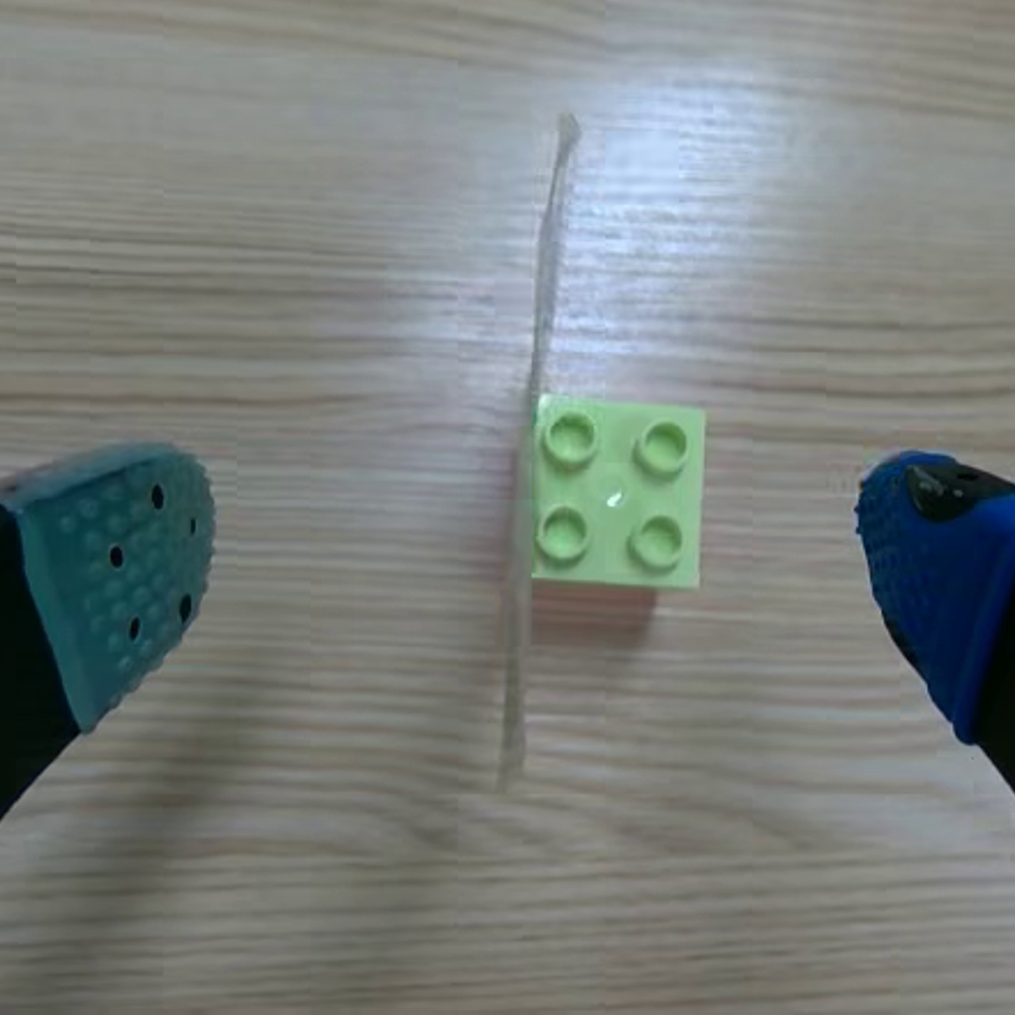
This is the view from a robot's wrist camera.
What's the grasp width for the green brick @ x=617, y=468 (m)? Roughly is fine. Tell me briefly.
The green brick @ x=617, y=468 is approximately 0.03 metres in width.
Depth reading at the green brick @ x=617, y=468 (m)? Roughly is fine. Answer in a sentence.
As far as I can tell, the green brick @ x=617, y=468 is 0.16 metres from the camera.
